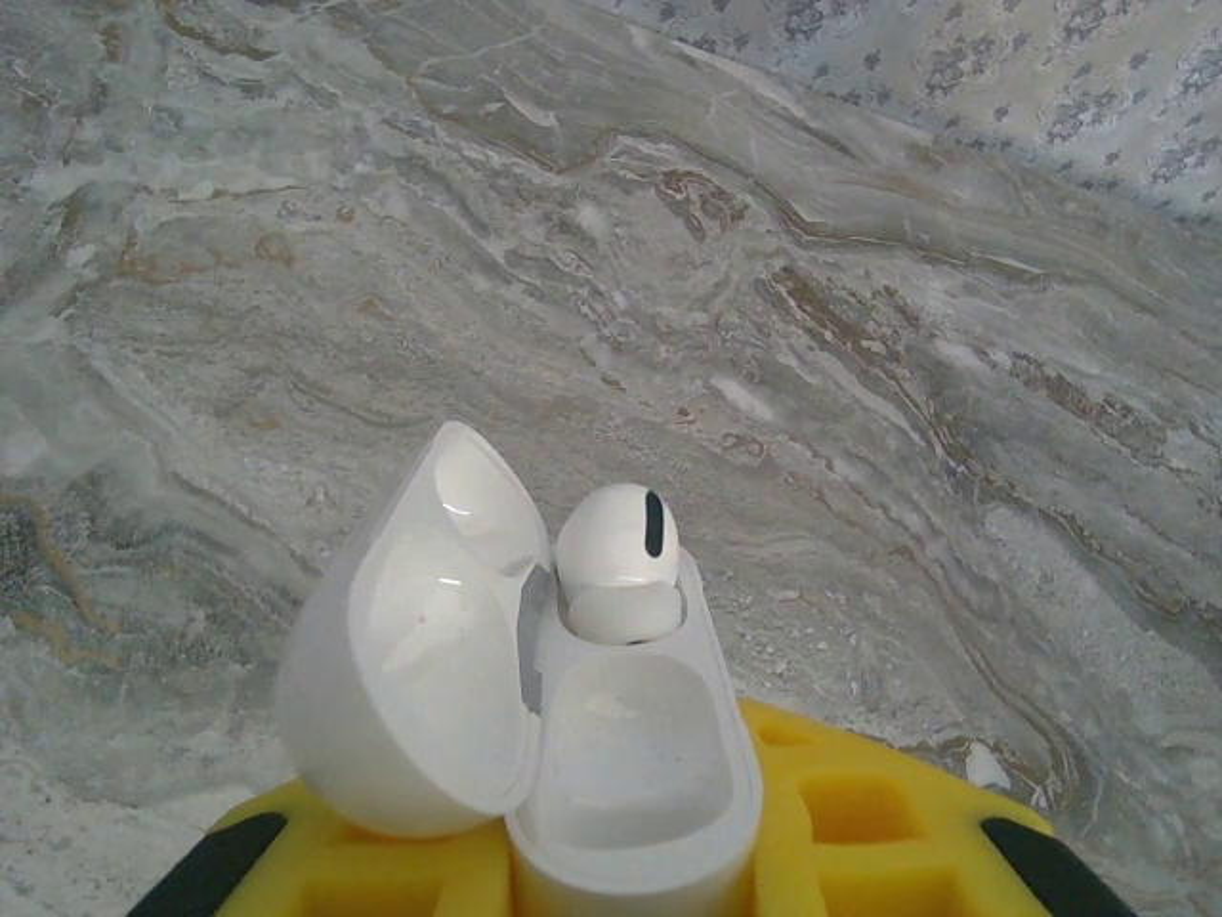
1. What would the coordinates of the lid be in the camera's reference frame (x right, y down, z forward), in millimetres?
(-16, 18, 58)
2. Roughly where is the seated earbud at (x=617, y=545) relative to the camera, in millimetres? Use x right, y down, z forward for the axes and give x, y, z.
(1, 10, 83)
